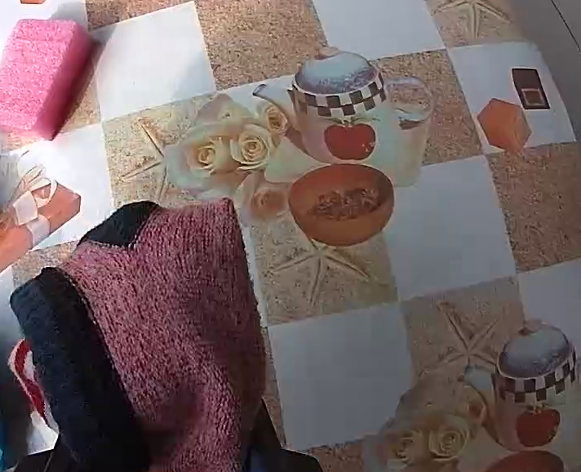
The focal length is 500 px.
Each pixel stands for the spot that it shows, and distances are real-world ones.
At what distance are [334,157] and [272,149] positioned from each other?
3.1 centimetres

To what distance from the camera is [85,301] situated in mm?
93

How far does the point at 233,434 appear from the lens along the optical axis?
9.3 cm

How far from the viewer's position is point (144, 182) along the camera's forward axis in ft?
0.819

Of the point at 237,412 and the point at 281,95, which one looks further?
the point at 281,95

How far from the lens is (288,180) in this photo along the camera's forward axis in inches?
9.82

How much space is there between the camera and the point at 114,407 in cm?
8.5

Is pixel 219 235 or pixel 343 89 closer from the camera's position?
pixel 219 235

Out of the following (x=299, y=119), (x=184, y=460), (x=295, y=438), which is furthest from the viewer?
(x=299, y=119)

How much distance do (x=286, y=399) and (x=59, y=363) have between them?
15.9 centimetres

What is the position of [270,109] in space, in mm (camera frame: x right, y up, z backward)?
(-9, 66, -256)

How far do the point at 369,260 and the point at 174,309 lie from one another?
15.9 cm

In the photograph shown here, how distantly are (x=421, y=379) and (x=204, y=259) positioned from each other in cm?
16.4

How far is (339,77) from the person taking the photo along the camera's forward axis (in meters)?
0.259

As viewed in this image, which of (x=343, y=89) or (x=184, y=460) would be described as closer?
(x=184, y=460)

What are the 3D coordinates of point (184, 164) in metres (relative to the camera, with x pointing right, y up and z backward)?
(-0.053, 0.037, -0.251)

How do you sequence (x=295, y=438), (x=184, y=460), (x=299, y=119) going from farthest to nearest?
(x=299, y=119) → (x=295, y=438) → (x=184, y=460)

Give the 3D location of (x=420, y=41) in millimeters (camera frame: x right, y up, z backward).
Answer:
(77, 108, -262)

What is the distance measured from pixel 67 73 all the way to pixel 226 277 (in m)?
0.205

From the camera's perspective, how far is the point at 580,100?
2.830 ft

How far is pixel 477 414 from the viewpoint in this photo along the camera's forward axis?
227 mm

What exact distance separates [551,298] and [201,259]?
20.7 centimetres

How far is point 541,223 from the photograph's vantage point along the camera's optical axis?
0.243 m
